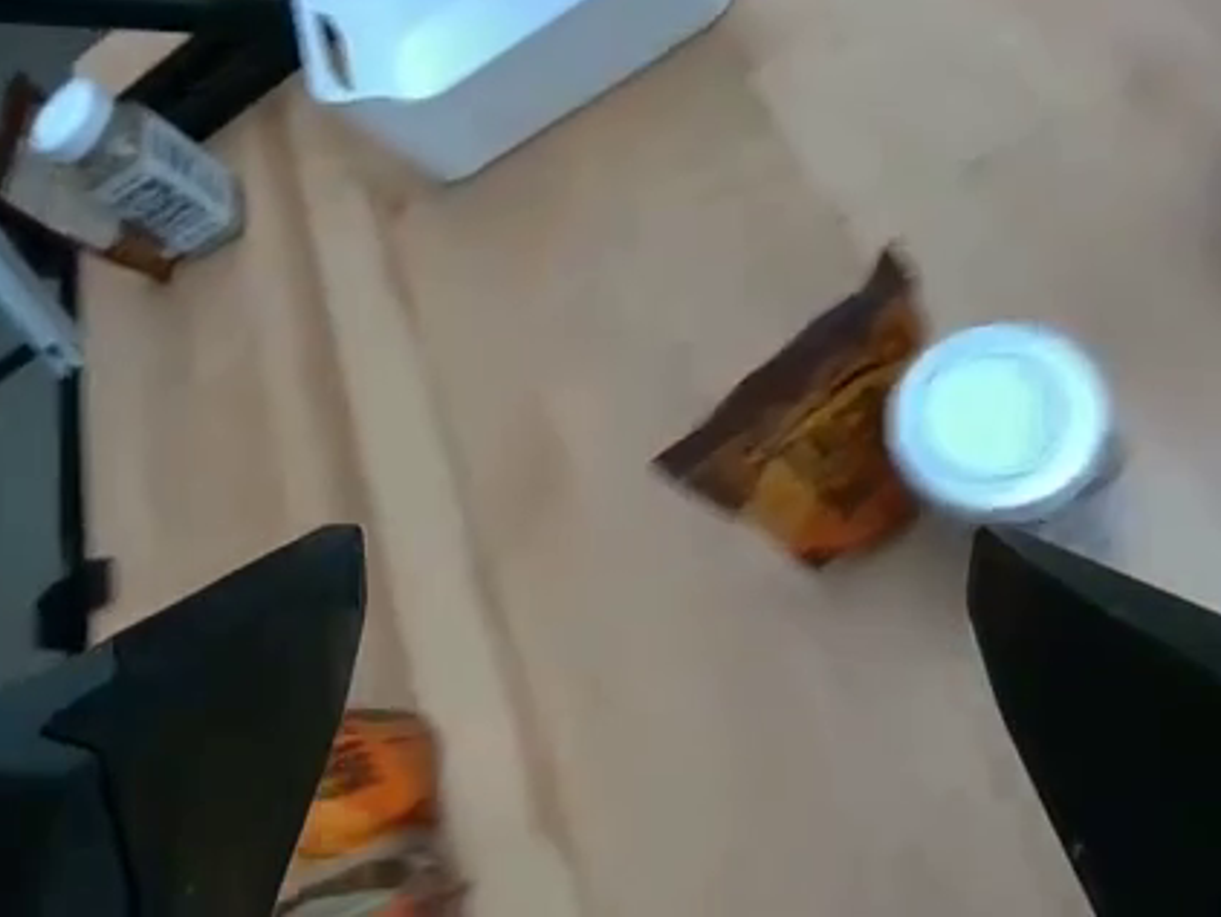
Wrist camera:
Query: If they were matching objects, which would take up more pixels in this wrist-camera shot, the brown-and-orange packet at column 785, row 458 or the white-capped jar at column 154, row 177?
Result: The brown-and-orange packet
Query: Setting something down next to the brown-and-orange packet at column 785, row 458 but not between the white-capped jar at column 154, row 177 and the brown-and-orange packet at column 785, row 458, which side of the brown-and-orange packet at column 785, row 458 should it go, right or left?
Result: Right
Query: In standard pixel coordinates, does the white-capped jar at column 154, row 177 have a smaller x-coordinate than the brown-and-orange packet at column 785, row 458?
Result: Yes
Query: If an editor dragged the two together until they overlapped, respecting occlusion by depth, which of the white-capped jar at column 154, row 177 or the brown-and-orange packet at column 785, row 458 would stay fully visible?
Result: The brown-and-orange packet
